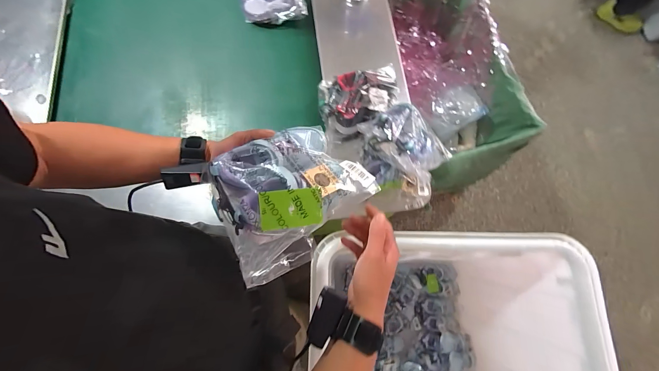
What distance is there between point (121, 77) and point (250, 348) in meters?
1.077

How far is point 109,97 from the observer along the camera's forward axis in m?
0.943

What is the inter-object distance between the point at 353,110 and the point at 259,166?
1.350 ft

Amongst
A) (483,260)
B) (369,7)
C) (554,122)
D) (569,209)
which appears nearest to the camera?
(369,7)

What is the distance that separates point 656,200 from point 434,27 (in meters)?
1.584

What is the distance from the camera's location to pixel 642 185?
5.116ft

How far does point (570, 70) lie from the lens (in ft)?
6.045

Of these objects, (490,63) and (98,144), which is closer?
(98,144)

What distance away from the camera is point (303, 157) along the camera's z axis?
1.289 feet

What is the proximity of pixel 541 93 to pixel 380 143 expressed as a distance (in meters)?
1.656

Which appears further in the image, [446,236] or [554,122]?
[554,122]

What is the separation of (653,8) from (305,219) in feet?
9.322

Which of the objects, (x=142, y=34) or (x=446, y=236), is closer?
(x=446, y=236)

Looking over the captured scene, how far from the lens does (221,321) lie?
12.40 inches

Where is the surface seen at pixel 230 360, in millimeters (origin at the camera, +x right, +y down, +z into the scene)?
(-105, 186, 294)

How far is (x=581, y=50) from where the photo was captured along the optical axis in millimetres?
1890

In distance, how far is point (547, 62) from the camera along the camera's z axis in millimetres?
1803

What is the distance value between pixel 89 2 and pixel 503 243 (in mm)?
1550

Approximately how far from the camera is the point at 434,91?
1163mm

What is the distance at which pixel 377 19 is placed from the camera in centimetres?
101.9

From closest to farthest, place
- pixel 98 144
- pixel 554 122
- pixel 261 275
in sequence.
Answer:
pixel 261 275
pixel 98 144
pixel 554 122

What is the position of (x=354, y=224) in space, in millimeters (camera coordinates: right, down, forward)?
(41, 65, 453)

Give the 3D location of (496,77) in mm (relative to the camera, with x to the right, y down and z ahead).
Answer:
(614, -397, 1020)
